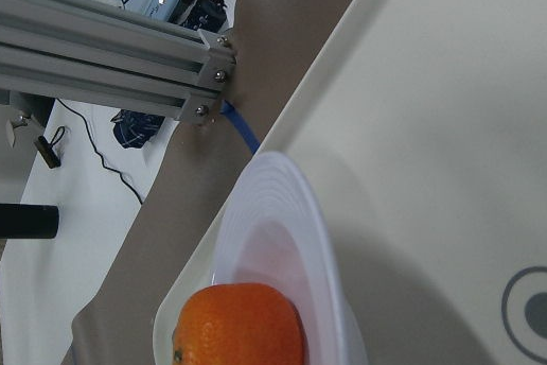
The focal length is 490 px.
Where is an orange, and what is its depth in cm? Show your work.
Position in the image: (237, 336)
Endpoints: (173, 348), (303, 348)
Size in pixels = 303 - 173 = 130 px
True size ≈ 5.0 cm
Depth = focal length × true size / size in pixels = 490 × 5.0 / 130 = 18.8 cm
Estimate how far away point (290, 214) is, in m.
0.199
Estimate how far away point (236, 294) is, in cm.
19.3
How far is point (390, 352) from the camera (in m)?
0.237
